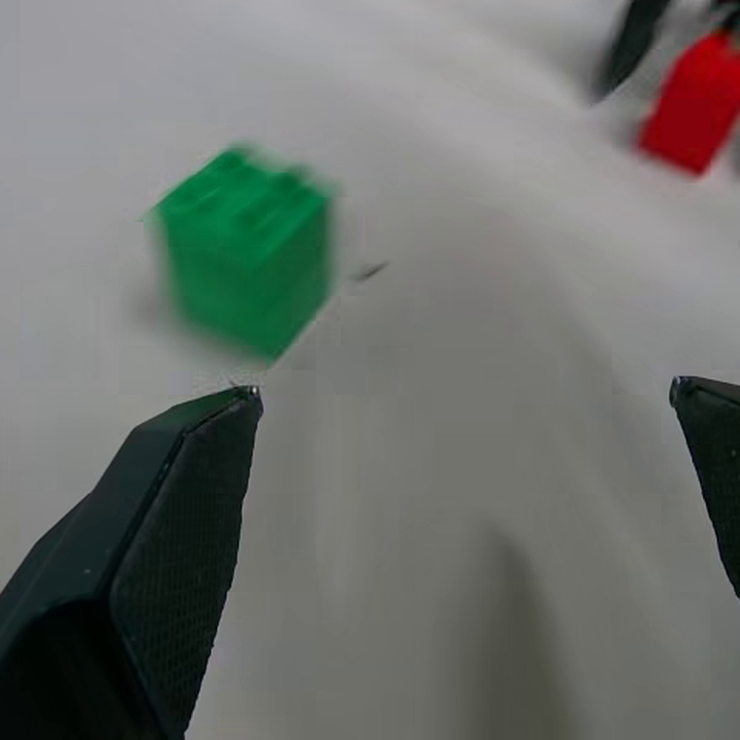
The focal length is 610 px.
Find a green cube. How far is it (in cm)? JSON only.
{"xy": [248, 222], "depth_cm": 14.5}
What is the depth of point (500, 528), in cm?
15.0
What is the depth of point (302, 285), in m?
0.166
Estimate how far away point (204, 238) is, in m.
0.142
